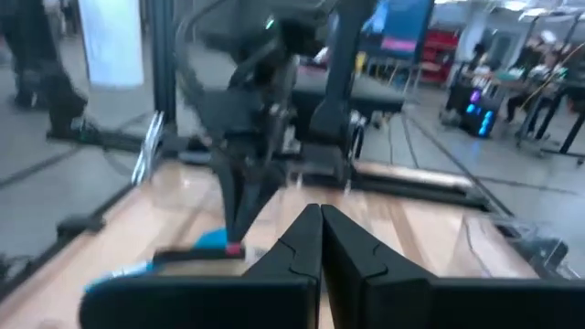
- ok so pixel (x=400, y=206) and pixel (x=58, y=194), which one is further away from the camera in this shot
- Pixel (x=58, y=194).
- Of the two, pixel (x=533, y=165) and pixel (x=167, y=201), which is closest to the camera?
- Pixel (x=167, y=201).
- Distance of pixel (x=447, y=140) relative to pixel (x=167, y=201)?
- 4.10 m.
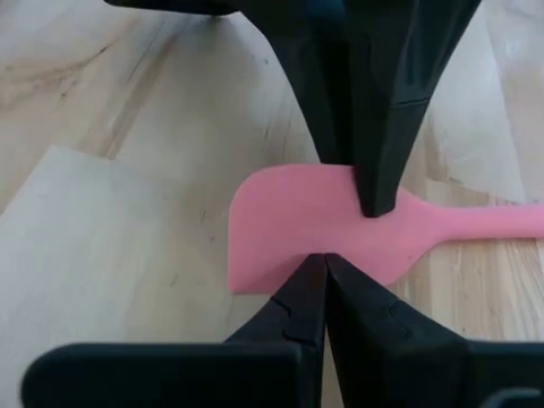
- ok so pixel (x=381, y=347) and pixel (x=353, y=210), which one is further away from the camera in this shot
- Pixel (x=353, y=210).
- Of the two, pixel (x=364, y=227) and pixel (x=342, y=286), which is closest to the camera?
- Pixel (x=342, y=286).
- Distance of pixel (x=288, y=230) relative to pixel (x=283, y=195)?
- 0.01 m.
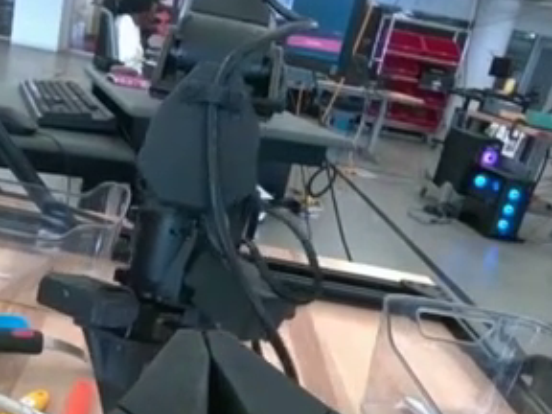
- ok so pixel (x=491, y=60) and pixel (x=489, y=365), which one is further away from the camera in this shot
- Pixel (x=491, y=60).
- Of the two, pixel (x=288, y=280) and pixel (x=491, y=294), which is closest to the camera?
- Pixel (x=288, y=280).
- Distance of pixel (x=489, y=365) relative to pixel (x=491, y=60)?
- 5.19 m.
